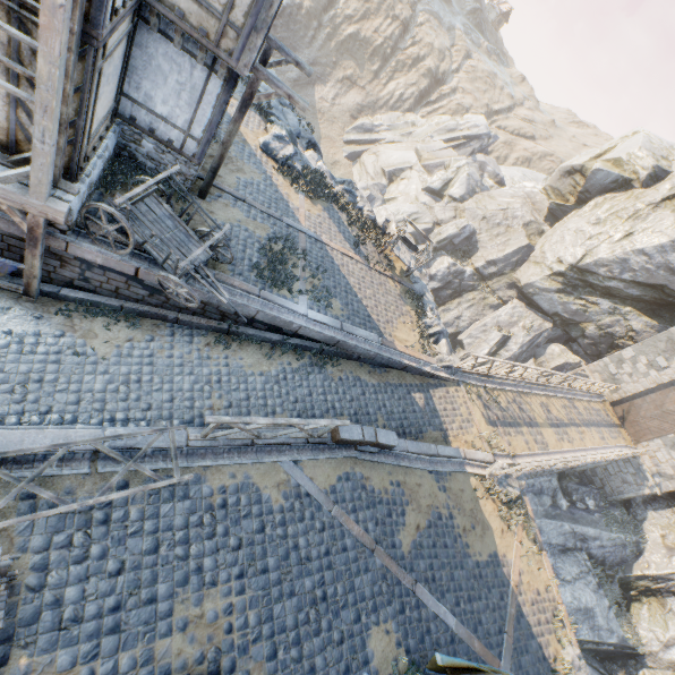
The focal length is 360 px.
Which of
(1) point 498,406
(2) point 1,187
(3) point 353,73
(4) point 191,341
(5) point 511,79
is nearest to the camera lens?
(2) point 1,187

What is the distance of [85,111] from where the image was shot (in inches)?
261

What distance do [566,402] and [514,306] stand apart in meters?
12.3

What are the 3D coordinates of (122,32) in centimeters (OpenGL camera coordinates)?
(-421, 599, -715)

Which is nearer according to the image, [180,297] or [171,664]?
[171,664]

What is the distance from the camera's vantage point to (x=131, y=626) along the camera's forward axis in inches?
217

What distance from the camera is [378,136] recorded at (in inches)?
1690

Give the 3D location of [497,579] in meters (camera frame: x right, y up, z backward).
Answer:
(4.71, -7.10, -10.61)

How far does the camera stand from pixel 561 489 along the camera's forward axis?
82.4 ft

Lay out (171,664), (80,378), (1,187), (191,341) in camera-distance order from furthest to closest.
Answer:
(191,341)
(80,378)
(1,187)
(171,664)

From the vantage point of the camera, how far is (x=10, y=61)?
580 cm

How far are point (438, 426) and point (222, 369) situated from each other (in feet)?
25.7

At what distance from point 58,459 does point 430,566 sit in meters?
8.76

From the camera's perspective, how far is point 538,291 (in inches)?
1179

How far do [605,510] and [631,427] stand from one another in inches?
230

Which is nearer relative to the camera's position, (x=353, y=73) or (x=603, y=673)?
(x=603, y=673)

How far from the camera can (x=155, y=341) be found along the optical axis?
1009 cm

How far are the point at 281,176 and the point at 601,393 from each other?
85.4 feet

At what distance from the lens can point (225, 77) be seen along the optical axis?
8.73 metres

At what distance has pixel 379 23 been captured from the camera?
1873 inches

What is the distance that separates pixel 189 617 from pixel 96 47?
944 cm

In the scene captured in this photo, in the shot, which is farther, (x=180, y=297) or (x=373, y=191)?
(x=373, y=191)

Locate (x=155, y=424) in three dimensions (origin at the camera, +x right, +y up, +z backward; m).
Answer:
(-4.50, -2.15, -8.98)
